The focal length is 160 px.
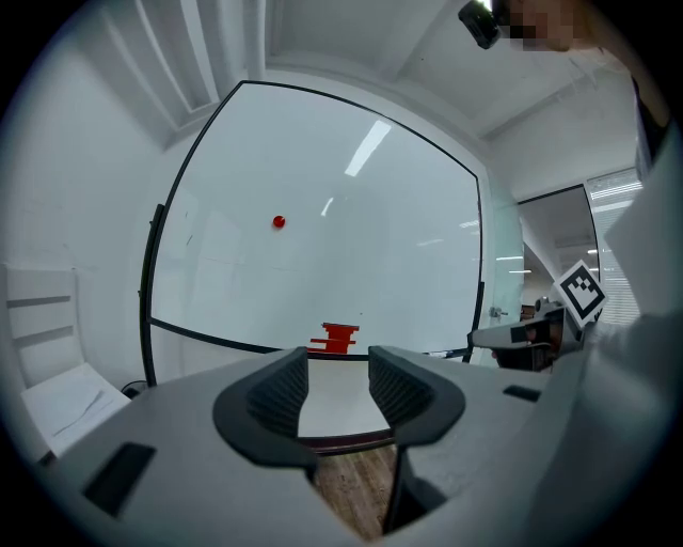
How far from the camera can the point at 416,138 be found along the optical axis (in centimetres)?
54.4

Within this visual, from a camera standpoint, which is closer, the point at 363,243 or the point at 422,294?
the point at 363,243

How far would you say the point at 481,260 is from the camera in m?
0.632

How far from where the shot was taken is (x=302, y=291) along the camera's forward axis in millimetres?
407

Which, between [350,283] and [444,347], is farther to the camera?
[444,347]

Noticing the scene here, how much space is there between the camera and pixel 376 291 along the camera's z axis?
46.3 cm

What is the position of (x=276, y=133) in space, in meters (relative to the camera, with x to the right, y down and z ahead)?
(-0.199, -0.426, 0.390)

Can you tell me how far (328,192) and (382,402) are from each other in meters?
0.466

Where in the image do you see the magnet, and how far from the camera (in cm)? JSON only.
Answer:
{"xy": [279, 222], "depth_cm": 39.3}

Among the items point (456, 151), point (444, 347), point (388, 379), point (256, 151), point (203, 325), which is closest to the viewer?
point (388, 379)

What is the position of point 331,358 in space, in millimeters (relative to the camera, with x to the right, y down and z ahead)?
(-28, 251, 423)

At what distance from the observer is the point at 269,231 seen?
1.271 ft

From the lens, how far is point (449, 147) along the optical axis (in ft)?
3.541

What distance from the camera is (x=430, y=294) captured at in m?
0.523

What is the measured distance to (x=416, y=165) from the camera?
20.83 inches

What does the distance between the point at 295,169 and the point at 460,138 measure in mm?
1994

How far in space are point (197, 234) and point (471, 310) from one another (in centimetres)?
103.1

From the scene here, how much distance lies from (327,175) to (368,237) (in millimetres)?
220
